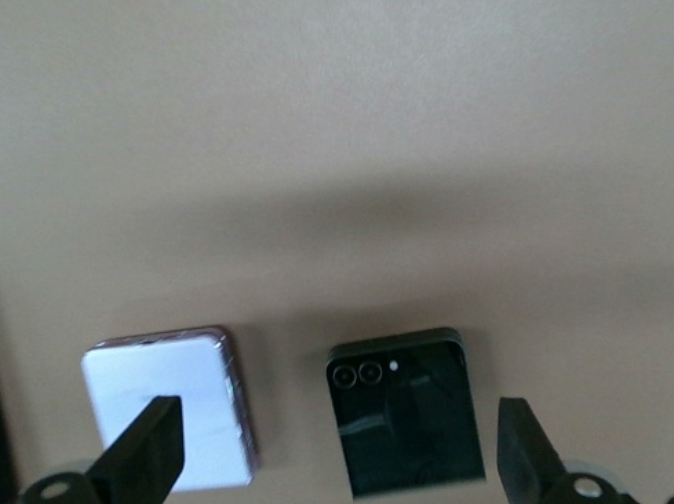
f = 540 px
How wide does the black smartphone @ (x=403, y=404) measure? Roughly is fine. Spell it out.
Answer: seven centimetres
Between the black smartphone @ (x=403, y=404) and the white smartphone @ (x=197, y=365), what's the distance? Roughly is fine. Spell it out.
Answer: eleven centimetres
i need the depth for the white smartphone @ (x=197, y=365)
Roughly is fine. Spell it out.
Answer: twenty-seven centimetres
